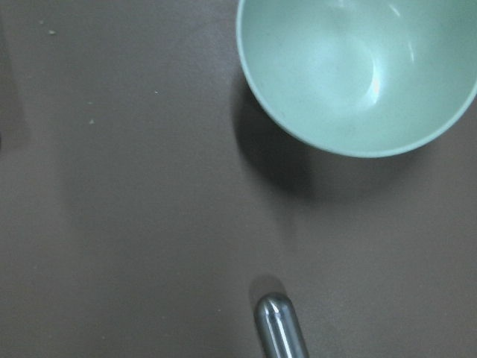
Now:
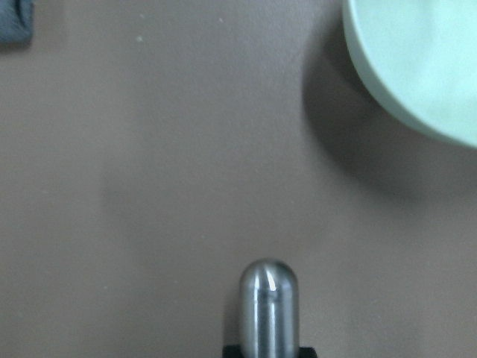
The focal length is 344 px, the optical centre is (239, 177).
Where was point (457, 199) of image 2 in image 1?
[379, 193]
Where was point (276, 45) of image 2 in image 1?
[205, 102]
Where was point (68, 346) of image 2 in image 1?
out of view
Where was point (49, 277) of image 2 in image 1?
[56, 340]
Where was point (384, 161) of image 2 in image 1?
[314, 176]
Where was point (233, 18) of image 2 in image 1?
[166, 88]
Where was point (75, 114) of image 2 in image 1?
[50, 195]
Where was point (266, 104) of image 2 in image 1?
[208, 151]
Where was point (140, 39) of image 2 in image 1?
[92, 121]
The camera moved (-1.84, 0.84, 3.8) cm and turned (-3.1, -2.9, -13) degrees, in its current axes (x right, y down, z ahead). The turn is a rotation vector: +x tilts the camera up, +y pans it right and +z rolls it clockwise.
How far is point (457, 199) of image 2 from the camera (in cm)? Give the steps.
In image 1: (379, 193)
Lens distortion: small
Without the rotation = (379, 193) rotated by (3.1, 2.9, 13) degrees = (394, 208)
Disparity in x = 394 - 457 = -63 px
Pixels from centre = 394 - 239 = 155 px
Depth = (focal length × move right - pixels from centre × move ahead) / disparity = (344 × (-1.84) - 155 × 3.8) / (-63) = (-632.96 - 589) / (-63) = -1221.96 / (-63) = 19.4 cm
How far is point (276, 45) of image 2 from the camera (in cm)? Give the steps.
In image 1: (205, 102)
Lens distortion: small
Without the rotation = (205, 102) rotated by (3.1, 2.9, 13) degrees = (242, 79)
Disparity in x = 242 - 276 = -34 px
Pixels from centre = 242 - 239 = 3 px
Depth = (focal length × move right - pixels from centre × move ahead) / disparity = (344 × (-1.84) - 3 × 3.8) / (-34) = (-632.96 - 11.4) / (-34) = -644.36 / (-34) = 19.0 cm
